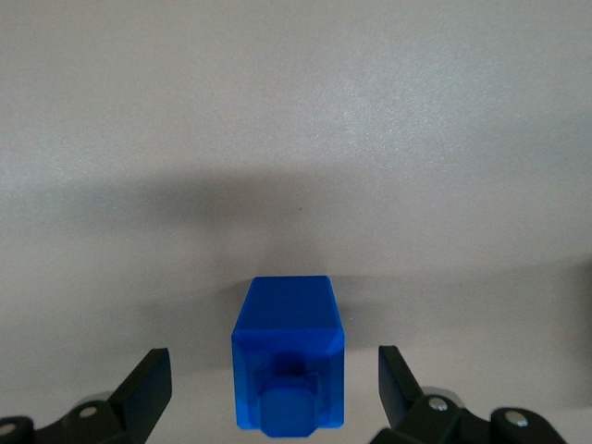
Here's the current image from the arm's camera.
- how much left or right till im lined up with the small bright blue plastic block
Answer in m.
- right by 0.005 meters
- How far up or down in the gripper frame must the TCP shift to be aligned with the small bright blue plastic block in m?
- up by 0.007 meters
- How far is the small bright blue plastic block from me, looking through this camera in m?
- 0.146 meters
